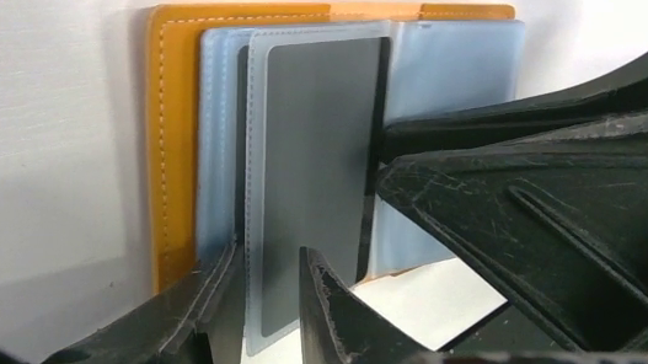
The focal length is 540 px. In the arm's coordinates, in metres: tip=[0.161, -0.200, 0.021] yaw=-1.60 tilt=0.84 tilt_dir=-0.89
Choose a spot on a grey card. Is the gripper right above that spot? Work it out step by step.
Grey card: at (317, 165)
Spot straight below the gripper: (256, 247)
Offset right in the picture ~ 0.022 m
Offset up in the picture ~ 0.020 m
Picture right, in the arm's axes = (cos(yaw), sin(yaw)) = (cos(-1.60), sin(-1.60)) = (-0.029, -1.000)
Picture up, in the arm's axes = (-sin(yaw), cos(yaw)) = (1.000, -0.029)
Move = offset right * picture right + offset up * picture up = 0.022 * (-0.029, -1.000) + 0.020 * (1.000, -0.029) = (0.019, -0.023) m
Goal = tip + move = (0.161, -0.200) + (0.019, -0.023) = (0.180, -0.223) m
Length of the move = sqrt(0.019**2 + (-0.023)**2) = 0.030 m
Lined up (within 0.02 m)? 0.030 >= 0.02, so no
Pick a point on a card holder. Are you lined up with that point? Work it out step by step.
Card holder: at (172, 139)
Spot straight below the gripper: (256, 247)
Offset right in the picture ~ -0.023 m
Offset up in the picture ~ 0.036 m
Picture right, in the arm's axes = (cos(yaw), sin(yaw)) = (cos(-1.60), sin(-1.60)) = (-0.029, -1.000)
Picture up, in the arm's axes = (-sin(yaw), cos(yaw)) = (1.000, -0.029)
Move = offset right * picture right + offset up * picture up = -0.023 * (-0.029, -1.000) + 0.036 * (1.000, -0.029) = (0.037, 0.022) m
Goal = tip + move = (0.161, -0.200) + (0.037, 0.022) = (0.198, -0.178) m
Length of the move = sqrt(0.037**2 + 0.022**2) = 0.043 m
Lined up (within 0.02 m)? 0.043 >= 0.02, so no
